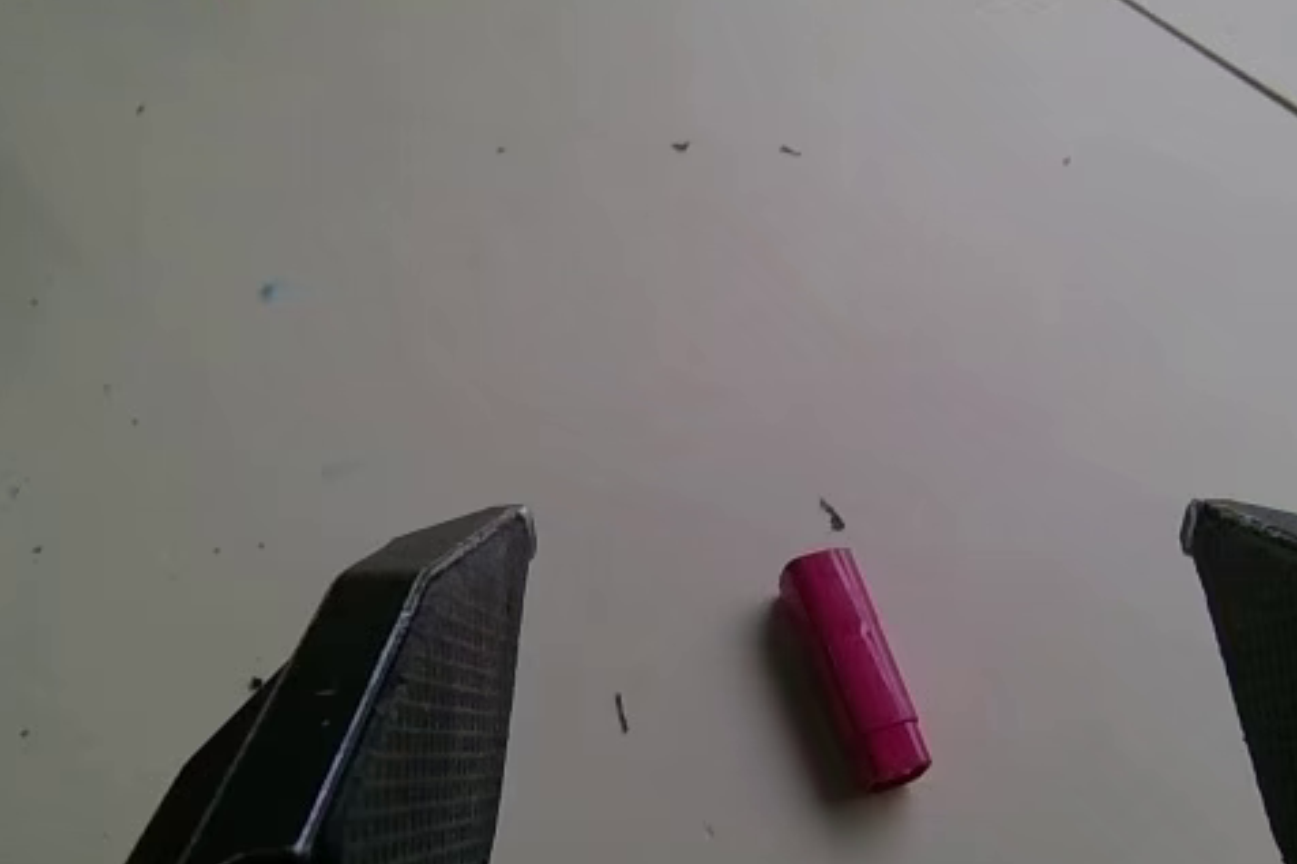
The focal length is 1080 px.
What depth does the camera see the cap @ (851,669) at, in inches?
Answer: 5.7 inches
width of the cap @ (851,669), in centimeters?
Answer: 1.1 centimeters
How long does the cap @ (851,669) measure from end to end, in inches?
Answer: 1.3 inches
